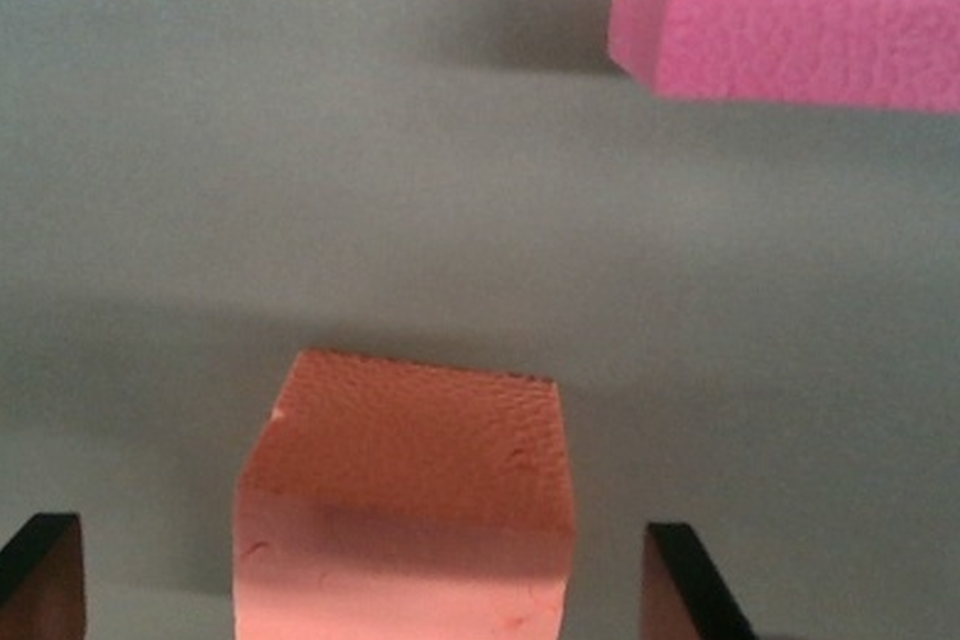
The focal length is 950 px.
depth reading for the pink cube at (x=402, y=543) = 6 in.
